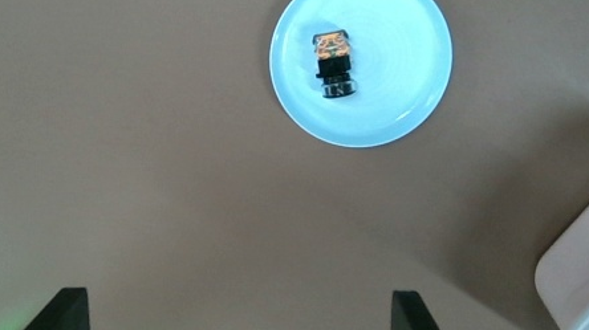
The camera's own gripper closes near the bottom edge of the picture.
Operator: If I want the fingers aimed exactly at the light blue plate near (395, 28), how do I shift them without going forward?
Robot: Right by 0.138 m and up by 0.128 m.
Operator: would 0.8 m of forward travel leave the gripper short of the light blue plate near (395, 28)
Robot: No.
